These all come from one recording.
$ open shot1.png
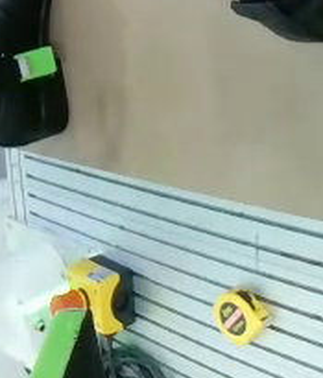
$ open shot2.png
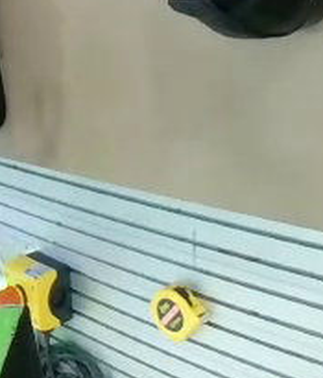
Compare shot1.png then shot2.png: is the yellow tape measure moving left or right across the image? left
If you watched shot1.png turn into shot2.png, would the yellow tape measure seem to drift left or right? left
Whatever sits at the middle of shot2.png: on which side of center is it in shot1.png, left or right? right
